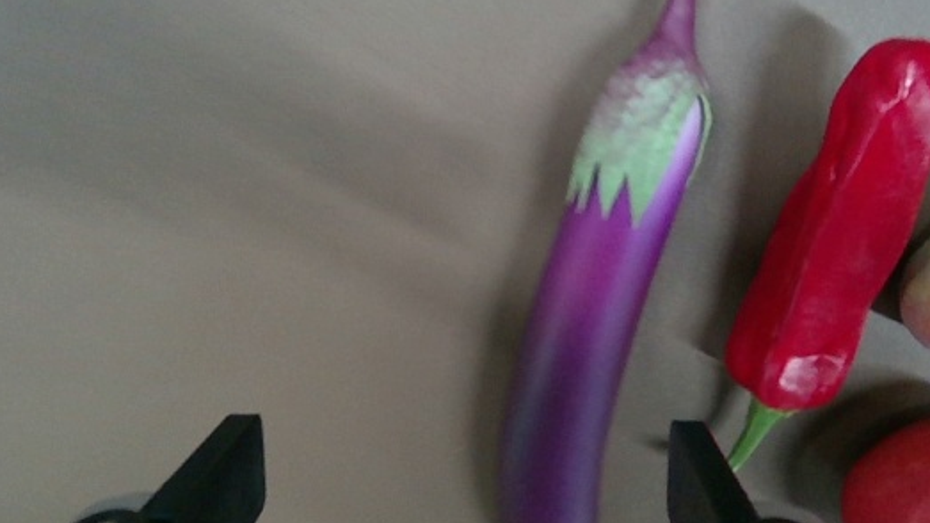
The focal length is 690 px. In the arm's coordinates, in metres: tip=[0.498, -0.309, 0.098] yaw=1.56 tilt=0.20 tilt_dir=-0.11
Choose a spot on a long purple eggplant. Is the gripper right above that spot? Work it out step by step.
Long purple eggplant: pixel (641, 146)
Going straight down, the gripper lands at: (488, 286)
Gap right in the image ≈ 0.050 m
Gap up in the image ≈ 0.062 m
Image right, in the arm's axes = (cos(yaw), sin(yaw)) = (cos(1.56), sin(1.56)) = (0.011, 1.000)
Image up, in the arm's axes = (-sin(yaw), cos(yaw)) = (-1.000, 0.011)
Move = gap right · image right + gap up · image up = 0.050 · (0.011, 1.000) + 0.062 · (-1.000, 0.011) = (-0.061, 0.051) m
Target = tip + move = (0.498, -0.309) + (-0.061, 0.051) = (0.437, -0.258) m
Distance to move = √((-0.061)² + 0.051²) = 0.080 m
Lined up (within 0.02 m)? 0.080 ≥ 0.02, so no
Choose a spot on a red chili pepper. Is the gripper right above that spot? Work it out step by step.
Red chili pepper: pixel (847, 219)
Going straight down, the gripper lands at: (488, 286)
Gap right in the image ≈ 0.116 m
Gap up in the image ≈ 0.036 m
Image right, in the arm's axes = (cos(yaw), sin(yaw)) = (cos(1.56), sin(1.56)) = (0.011, 1.000)
Image up, in the arm's axes = (-sin(yaw), cos(yaw)) = (-1.000, 0.011)
Move = gap right · image right + gap up · image up = 0.116 · (0.011, 1.000) + 0.036 · (-1.000, 0.011) = (-0.035, 0.116) m
Target = tip + move = (0.498, -0.309) + (-0.035, 0.116) = (0.463, -0.193) m
Distance to move = √((-0.035)² + 0.116²) = 0.121 m
Lined up (within 0.02 m)? 0.121 ≥ 0.02, so no
